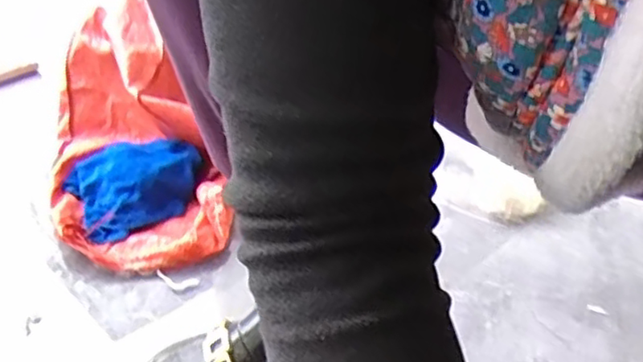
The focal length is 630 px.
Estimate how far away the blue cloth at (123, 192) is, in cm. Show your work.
Edge pixels: (83, 211), (203, 160)
True size ~ 17.3 cm
Apparent size = sqrt((203 - 83)**2 + (211 - 160)**2) = 130 px
Depth = focal length * true size / apparent size = 630 * 17.3 / 130 = 83.8 cm
